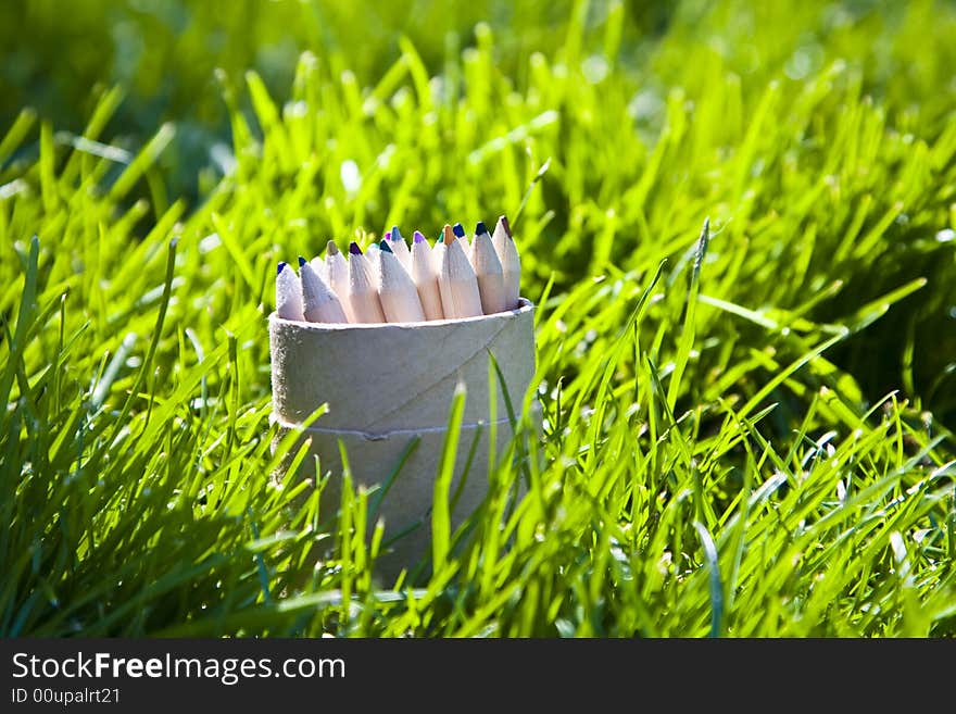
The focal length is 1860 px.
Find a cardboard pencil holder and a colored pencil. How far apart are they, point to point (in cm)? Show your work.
Cardboard pencil holder: at (400, 406), depth ≈ 35.9 cm
Colored pencil: at (457, 282), depth ≈ 36.3 cm
Difference across the image ≈ 2.7 cm
Depth difference = 36.3 - 35.9 = 0.4 cm
Straight-line distance = sqrt(difference across the image^2 + depth difference^2) = sqrt(2.7^2 + 0.4^2) = 2.7 cm
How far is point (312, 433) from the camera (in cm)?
36.7
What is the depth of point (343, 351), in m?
0.358
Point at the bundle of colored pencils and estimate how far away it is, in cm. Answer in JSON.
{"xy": [406, 279], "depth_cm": 36.1}
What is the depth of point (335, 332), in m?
0.356
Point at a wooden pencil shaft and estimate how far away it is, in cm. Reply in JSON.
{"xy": [426, 280], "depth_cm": 36.7}
